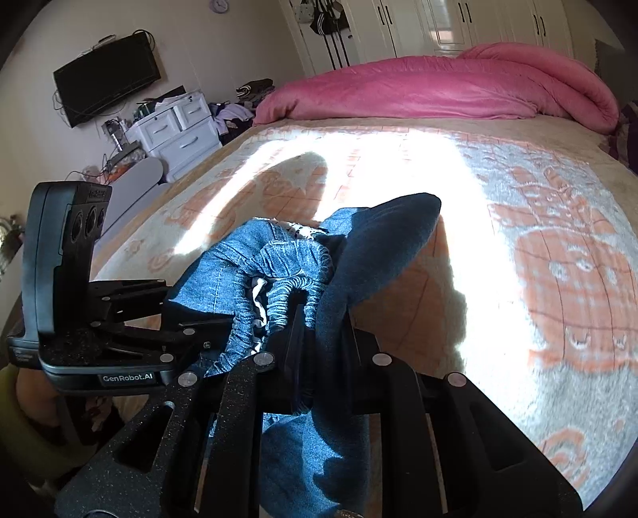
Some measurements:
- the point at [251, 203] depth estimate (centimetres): 42
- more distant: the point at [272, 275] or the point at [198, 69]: point at [198, 69]
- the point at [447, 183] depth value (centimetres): 32
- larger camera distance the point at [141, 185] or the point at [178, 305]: point at [141, 185]
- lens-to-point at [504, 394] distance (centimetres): 12
